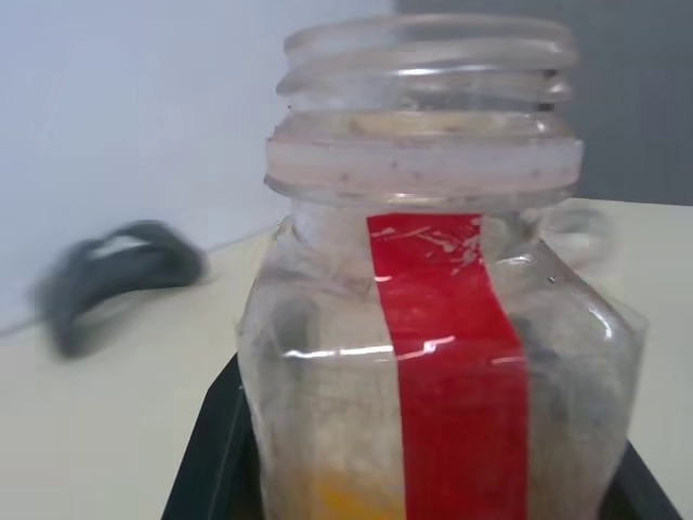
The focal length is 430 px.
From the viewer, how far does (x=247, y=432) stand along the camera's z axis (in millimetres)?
72
